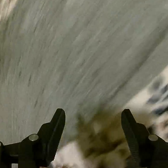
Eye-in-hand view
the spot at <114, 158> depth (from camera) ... 7.1 in
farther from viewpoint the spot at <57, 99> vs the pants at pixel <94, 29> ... the spot at <57, 99>
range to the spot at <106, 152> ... 7.2 in
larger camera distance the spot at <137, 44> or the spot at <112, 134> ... the spot at <112, 134>
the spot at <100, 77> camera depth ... 6.2 in
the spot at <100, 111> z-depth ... 6.8 in
